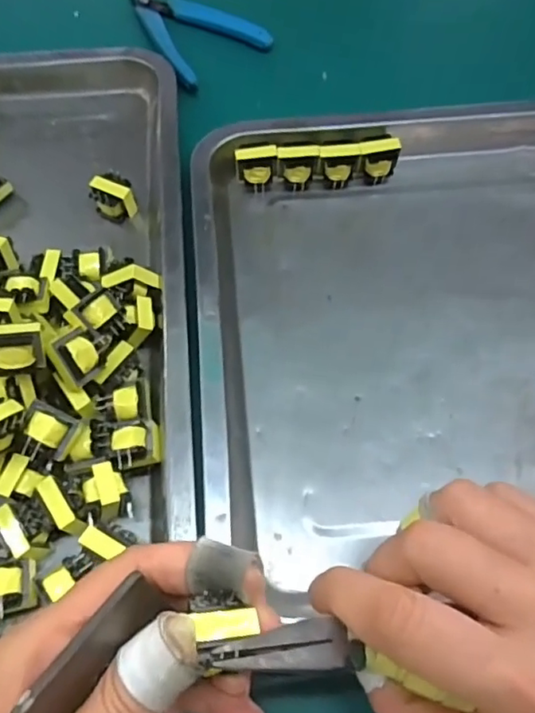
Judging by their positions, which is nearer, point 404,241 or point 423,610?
point 423,610

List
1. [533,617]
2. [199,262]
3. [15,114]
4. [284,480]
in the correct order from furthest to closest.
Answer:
[15,114]
[199,262]
[284,480]
[533,617]

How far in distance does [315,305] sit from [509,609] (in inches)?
7.52

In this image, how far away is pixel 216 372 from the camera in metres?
0.274

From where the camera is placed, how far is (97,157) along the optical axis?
37.0 cm

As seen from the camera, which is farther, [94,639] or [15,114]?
[15,114]

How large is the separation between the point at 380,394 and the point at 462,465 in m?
0.053

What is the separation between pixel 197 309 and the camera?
0.947 ft

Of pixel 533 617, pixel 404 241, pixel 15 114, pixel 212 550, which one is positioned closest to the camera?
pixel 533 617

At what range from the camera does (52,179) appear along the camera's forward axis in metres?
0.361

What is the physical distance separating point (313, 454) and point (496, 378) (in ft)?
0.352

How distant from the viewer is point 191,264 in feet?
0.992

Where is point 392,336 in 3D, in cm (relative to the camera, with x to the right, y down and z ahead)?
(6.7, -1.1, 31.0)

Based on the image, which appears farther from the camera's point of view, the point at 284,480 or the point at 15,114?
the point at 15,114

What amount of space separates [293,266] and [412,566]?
0.197 meters

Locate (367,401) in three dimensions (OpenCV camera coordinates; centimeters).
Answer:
(5.1, 2.3, 29.3)

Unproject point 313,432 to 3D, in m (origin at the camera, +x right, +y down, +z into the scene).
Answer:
(0.023, 0.038, 0.284)

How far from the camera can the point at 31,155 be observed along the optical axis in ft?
1.213

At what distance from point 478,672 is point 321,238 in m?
0.247

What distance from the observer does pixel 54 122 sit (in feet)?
1.250

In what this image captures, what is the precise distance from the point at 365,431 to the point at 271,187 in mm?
167

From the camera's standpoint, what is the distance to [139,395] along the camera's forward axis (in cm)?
27.3

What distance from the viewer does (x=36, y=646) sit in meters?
0.167
